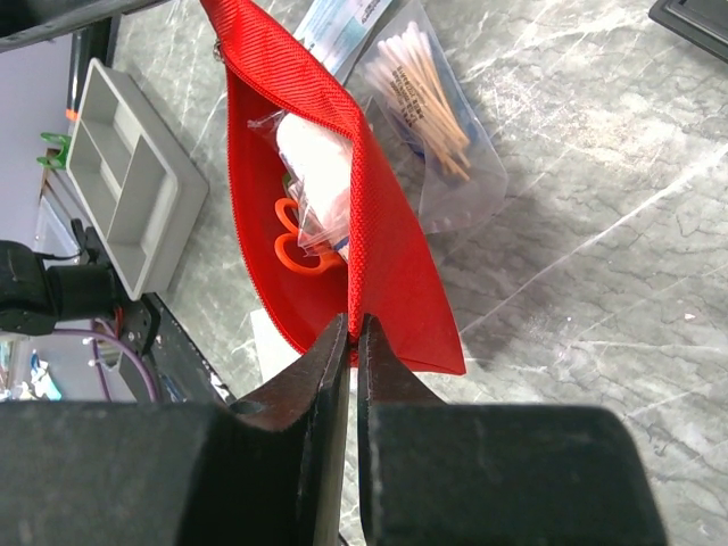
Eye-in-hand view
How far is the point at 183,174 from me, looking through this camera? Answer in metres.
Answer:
0.389 meters
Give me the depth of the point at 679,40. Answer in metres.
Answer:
0.184 meters
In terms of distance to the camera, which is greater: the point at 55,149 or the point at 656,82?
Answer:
the point at 55,149
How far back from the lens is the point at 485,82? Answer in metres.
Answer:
0.238 meters
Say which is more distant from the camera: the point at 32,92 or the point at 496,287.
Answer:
the point at 32,92
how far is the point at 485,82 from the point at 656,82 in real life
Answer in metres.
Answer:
0.081 meters
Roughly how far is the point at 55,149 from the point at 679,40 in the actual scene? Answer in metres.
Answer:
0.765 meters
